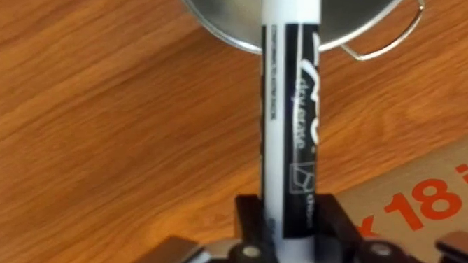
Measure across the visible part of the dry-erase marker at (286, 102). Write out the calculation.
Real size ≈ 1.7 cm
Edges: (263, 102), (319, 102)
Apparent size = 319 - 263 = 56 px
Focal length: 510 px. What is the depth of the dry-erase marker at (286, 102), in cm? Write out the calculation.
Depth = focal length × real size / apparent size = 510 × 1.7 / 56 = 15.5 cm
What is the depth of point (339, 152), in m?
0.316
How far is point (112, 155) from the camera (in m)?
0.296
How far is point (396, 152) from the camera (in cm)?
32.3
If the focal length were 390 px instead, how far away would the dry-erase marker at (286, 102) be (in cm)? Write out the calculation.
Depth = focal length × real size / apparent size = 390 × 1.7 / 56 = 11.8 cm
